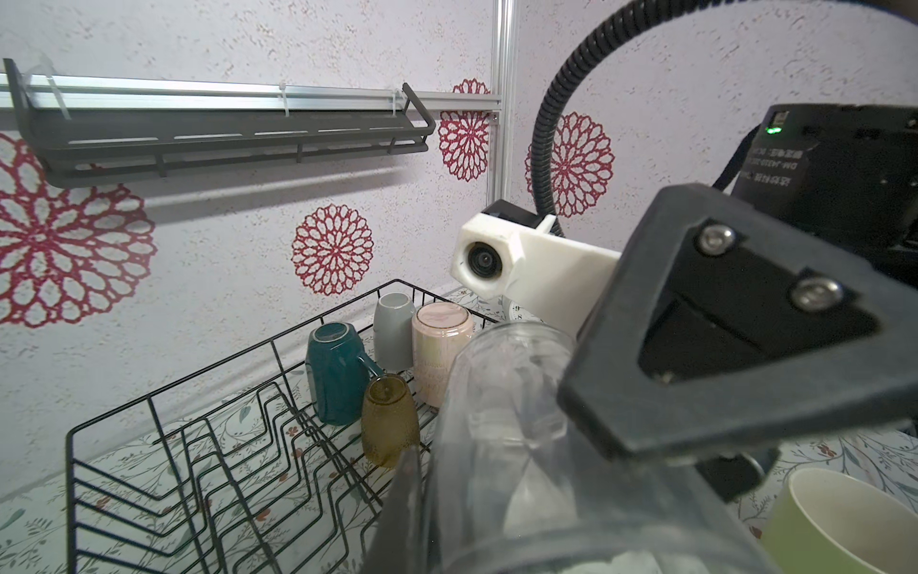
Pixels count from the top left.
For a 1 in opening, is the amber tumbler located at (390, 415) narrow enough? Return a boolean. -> False
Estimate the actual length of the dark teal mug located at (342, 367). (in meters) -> Somewhere around 0.124 m.
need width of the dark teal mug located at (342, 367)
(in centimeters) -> 8.6 cm, roughly.
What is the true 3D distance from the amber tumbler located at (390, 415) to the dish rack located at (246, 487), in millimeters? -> Close to 194 mm.
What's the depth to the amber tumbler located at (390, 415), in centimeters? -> 35.6 cm or so.
